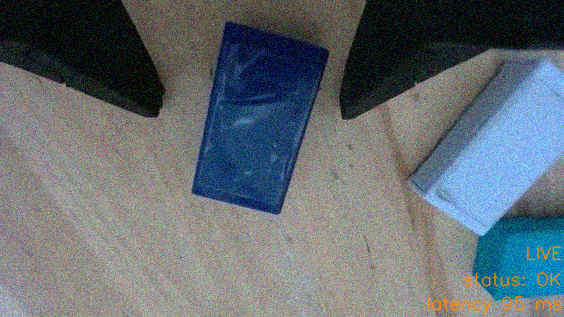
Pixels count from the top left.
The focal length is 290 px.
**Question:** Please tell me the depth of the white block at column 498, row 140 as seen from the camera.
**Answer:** Somewhere near 10.3 cm.

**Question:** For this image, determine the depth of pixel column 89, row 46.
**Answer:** Roughly 7.0 cm.

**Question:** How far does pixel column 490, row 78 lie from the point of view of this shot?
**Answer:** 11.0 cm, roughly.

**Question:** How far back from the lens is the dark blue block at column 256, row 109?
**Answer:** 9.4 cm or so.

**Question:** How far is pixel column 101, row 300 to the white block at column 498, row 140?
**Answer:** roughly 18.5 cm

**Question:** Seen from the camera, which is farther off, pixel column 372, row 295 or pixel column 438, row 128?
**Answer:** Pixel column 372, row 295 is further.

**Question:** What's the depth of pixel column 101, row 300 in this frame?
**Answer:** Close to 13.6 cm.

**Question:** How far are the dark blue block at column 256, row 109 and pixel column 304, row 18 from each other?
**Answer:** About 4.0 cm, straight-line.

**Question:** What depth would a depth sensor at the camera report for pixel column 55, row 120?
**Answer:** Roughly 11.1 cm.

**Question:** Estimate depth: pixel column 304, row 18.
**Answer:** That's 10.3 cm.

